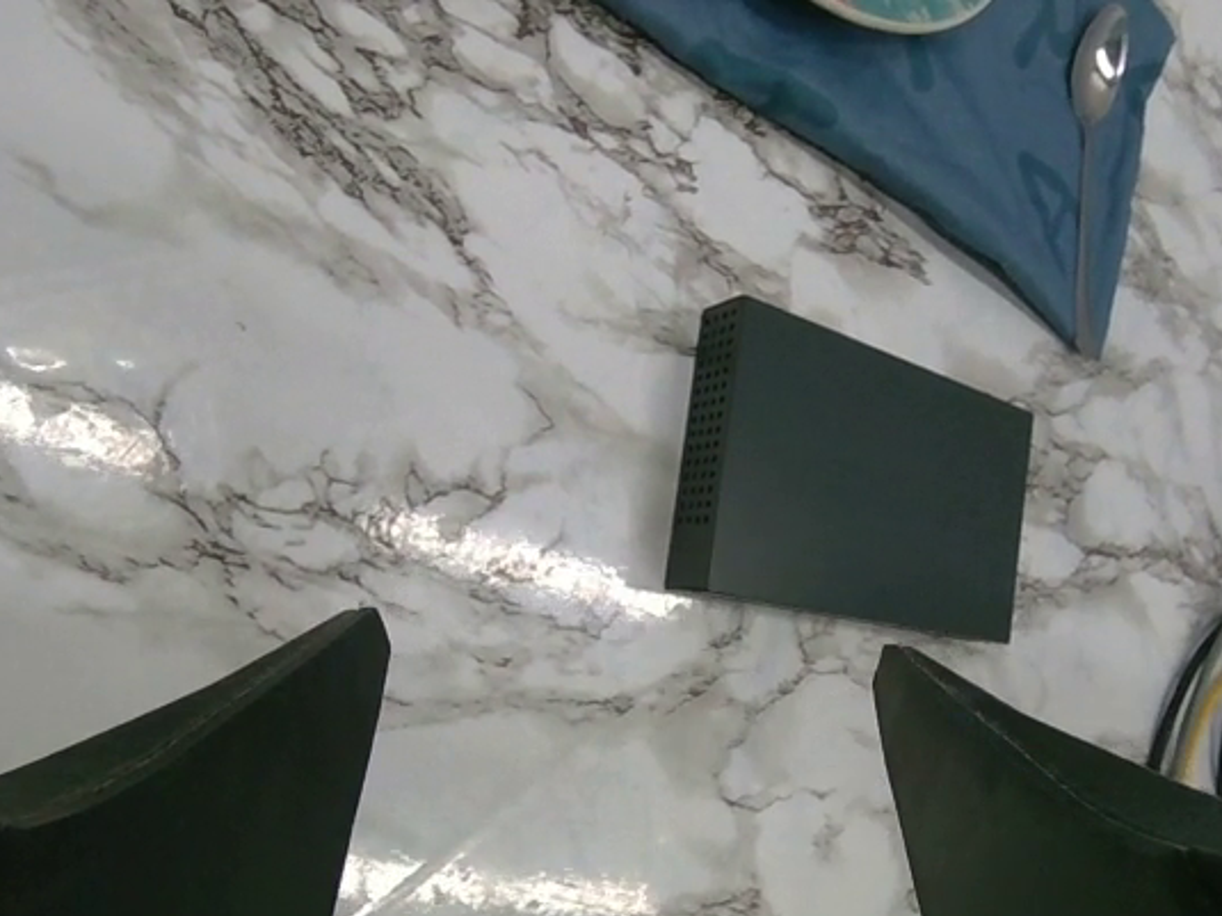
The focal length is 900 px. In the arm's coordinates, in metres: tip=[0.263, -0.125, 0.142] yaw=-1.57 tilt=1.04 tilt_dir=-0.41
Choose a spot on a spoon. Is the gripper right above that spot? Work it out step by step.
Spoon: at (1099, 62)
Going straight down, the gripper lands at: (388, 638)
Gap right in the picture ≈ 0.326 m
Gap up in the picture ≈ 0.264 m
Picture right, in the arm's axes = (cos(yaw), sin(yaw)) = (cos(-1.57), sin(-1.57)) = (0.001, -1.000)
Picture up, in the arm's axes = (-sin(yaw), cos(yaw)) = (1.000, 0.001)
Move = gap right × picture right + gap up × picture up = 0.326 × (0.001, -1.000) + 0.264 × (1.000, 0.001) = (0.264, -0.326) m
Target = tip + move = (0.263, -0.125) + (0.264, -0.326) = (0.527, -0.451) m
Length of the move = √(0.264² + (-0.326)²) = 0.419 m
Lined up (within 0.02 m)? 0.419 ≥ 0.02, so no
